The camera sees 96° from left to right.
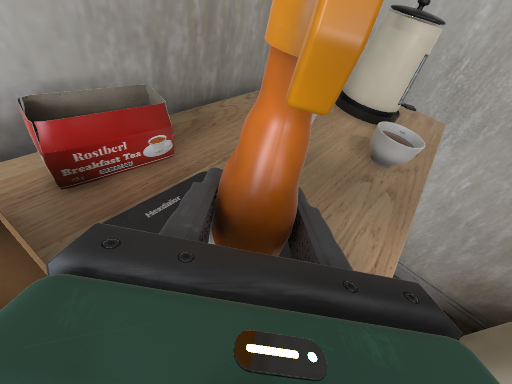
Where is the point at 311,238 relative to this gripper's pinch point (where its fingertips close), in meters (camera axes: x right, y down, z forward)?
(0.030, 0.024, -0.071)

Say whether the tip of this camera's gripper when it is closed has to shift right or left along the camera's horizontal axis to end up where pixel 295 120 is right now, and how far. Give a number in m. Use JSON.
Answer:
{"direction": "right", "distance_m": 0.020}

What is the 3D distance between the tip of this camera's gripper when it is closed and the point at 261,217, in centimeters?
7.0

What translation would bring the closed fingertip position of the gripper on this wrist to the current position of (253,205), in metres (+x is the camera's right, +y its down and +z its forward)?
(0.001, 0.008, -0.070)

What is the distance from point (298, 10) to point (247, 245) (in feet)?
0.337

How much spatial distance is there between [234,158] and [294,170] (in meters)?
0.036

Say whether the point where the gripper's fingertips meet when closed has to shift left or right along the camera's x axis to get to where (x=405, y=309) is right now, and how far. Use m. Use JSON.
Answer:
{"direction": "right", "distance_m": 0.046}

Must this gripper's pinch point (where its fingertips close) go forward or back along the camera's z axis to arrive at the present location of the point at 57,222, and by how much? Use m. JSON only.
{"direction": "forward", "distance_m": 0.046}

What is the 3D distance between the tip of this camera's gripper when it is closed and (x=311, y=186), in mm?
195

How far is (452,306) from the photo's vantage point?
114.3 centimetres

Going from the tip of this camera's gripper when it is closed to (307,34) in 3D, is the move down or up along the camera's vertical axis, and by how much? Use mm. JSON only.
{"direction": "up", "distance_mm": 36}

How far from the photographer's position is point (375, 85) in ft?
1.768

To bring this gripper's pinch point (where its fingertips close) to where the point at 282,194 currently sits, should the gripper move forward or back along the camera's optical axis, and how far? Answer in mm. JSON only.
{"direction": "back", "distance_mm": 71}

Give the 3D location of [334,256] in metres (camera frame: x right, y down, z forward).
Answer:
(0.035, 0.029, 0.103)

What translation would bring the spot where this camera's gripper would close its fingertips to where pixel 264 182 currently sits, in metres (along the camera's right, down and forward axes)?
(0.006, -0.003, -0.074)

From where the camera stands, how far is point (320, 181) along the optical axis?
373 mm

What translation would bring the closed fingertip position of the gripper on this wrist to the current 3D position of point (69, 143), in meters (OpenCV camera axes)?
(-0.184, -0.047, 0.046)

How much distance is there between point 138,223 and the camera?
23.0 centimetres

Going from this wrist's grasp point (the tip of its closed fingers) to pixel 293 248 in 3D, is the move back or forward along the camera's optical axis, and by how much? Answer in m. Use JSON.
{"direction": "back", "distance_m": 0.052}

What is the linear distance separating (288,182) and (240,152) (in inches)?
1.12
